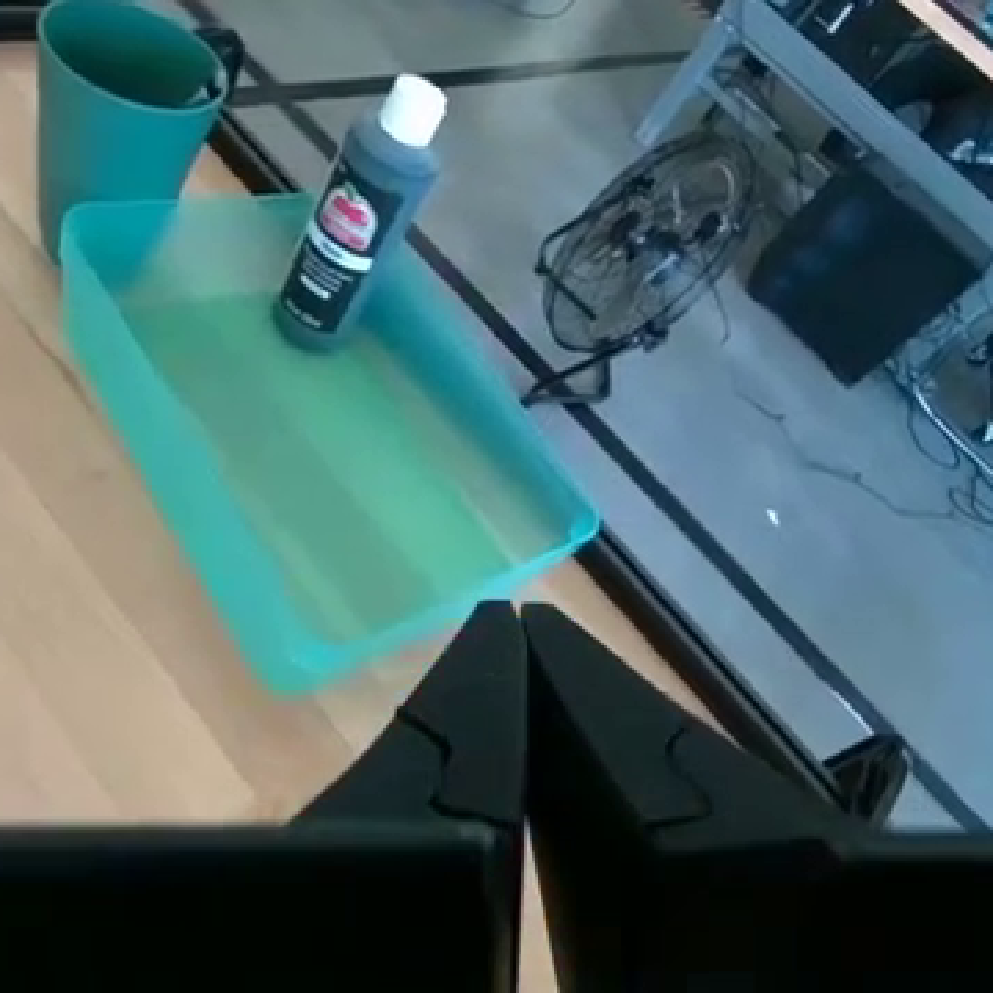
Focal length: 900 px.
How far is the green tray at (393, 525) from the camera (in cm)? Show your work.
True size ≈ 25.6 cm
Edges: (192, 195), (443, 624)
Size in pixels = sqrt((443 - 192)^2 + (624 - 195)^2) = 497 px
Distance from the camera = focal length * true size / size in pixels = 900 * 25.6 / 497 = 46.4 cm
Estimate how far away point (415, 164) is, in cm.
44.9
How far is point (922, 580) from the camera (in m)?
2.26
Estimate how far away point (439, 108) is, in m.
0.44
